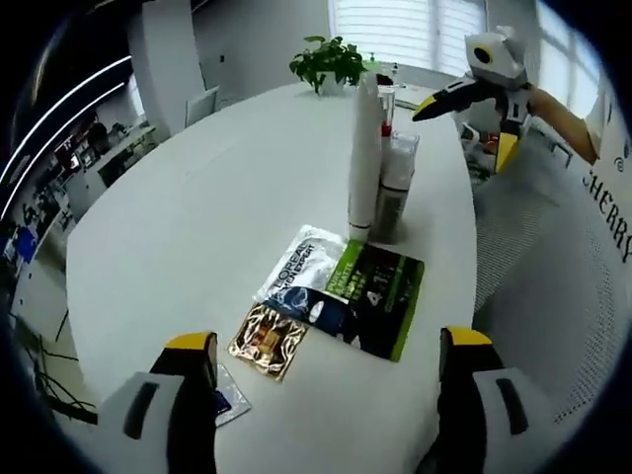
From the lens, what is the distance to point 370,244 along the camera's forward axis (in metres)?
0.247

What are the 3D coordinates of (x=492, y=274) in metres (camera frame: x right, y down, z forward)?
(0.229, 0.050, 0.207)

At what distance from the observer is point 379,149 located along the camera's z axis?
0.523 ft

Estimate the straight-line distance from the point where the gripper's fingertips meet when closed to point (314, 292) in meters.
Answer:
0.085

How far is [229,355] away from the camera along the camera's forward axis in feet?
0.554

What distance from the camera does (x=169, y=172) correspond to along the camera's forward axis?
17.82 inches

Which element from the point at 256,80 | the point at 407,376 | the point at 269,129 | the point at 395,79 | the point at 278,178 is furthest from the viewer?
the point at 256,80

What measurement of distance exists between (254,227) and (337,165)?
0.195 meters

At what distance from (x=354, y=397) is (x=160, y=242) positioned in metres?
0.353

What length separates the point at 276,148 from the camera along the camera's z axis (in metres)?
0.444

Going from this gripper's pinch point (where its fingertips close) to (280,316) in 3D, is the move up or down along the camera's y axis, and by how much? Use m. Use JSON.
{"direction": "down", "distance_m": 0.029}

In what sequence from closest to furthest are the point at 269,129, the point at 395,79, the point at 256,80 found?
1. the point at 269,129
2. the point at 395,79
3. the point at 256,80

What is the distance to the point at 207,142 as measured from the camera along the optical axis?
1.799ft

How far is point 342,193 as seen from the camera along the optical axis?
317 millimetres

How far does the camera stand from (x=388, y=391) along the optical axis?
0.140 m

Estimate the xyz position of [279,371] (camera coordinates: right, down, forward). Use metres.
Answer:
(-0.037, 0.123, 0.159)

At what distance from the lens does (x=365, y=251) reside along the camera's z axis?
237mm

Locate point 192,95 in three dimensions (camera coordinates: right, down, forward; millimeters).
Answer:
(-1691, -1859, 1873)

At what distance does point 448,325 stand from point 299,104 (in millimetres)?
888

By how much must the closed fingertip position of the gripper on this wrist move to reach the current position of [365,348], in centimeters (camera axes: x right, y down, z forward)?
(4.4, 5.1, 4.5)

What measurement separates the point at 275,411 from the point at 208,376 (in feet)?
0.374

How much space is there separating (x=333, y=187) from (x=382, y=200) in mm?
141

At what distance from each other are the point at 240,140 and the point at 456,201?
1.783 ft

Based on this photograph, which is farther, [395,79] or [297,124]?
[395,79]

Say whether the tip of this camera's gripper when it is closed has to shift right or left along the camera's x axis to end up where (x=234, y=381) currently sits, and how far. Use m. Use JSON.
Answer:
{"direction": "left", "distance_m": 0.079}

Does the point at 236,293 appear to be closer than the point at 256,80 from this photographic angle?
Yes

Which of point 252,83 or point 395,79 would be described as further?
point 252,83
